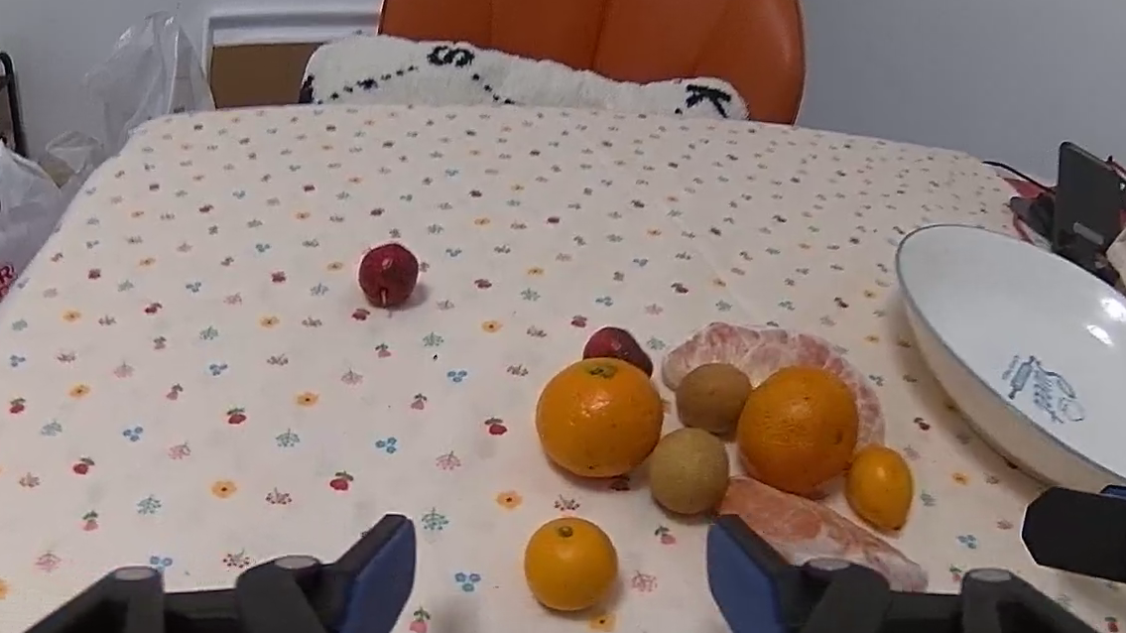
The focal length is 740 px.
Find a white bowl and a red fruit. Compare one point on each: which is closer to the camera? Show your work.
White bowl: at (1081, 392), depth ≈ 31.8 cm
Red fruit: at (387, 276), depth ≈ 28.5 cm
Comparison: 28.5 < 31.8
Closer: red fruit
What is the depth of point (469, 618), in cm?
19.0
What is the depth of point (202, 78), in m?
1.37
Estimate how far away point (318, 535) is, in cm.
20.2
